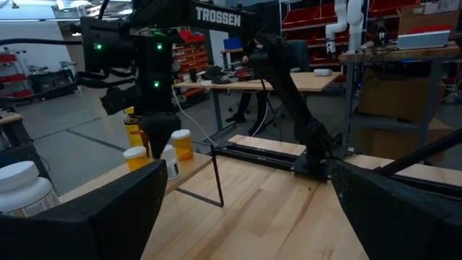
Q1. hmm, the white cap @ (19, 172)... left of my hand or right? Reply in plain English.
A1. Relative to my fingers, the white cap @ (19, 172) is on my left.

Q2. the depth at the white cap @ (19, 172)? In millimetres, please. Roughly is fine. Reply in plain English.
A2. The distance from the camera to the white cap @ (19, 172) is 314 mm.

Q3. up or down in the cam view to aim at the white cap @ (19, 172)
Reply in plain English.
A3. To point right at the white cap @ (19, 172), the image-frame shift for the gripper is down.

